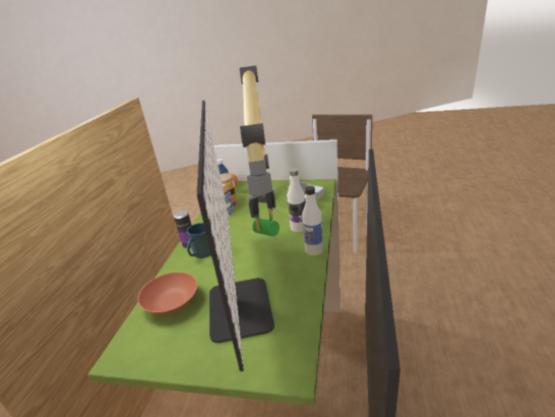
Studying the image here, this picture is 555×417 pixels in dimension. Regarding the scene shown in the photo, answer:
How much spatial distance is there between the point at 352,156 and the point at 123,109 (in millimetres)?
1612

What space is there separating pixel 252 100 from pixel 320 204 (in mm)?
522

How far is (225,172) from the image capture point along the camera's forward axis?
5.201 ft

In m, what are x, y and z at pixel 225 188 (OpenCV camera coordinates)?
(-0.209, -0.079, 1.466)

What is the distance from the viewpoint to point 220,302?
103.6cm

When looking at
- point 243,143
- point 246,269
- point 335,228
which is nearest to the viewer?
point 243,143

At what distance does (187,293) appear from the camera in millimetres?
1088

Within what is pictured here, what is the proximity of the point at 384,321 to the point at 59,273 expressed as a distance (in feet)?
3.443

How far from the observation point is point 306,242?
119.0cm

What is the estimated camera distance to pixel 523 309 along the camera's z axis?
1.976 metres

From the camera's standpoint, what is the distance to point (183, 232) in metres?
1.277

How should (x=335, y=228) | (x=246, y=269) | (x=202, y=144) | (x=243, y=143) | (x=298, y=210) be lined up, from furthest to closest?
(x=335, y=228) → (x=298, y=210) → (x=246, y=269) → (x=243, y=143) → (x=202, y=144)

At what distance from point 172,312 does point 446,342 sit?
1473mm

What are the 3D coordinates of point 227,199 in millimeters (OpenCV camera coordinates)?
(-200, -34, 1455)

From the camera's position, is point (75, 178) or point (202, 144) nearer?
point (202, 144)

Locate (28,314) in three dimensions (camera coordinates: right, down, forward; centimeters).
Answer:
(-75.0, 32.0, 108.9)

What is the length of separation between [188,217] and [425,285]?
5.219 feet

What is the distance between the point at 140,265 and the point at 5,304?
672 mm

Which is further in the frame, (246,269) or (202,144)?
(246,269)

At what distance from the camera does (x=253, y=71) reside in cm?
137.3

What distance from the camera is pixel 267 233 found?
1095 mm

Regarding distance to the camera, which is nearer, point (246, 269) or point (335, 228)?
point (246, 269)

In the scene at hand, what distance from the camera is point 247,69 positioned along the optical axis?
4.510 feet
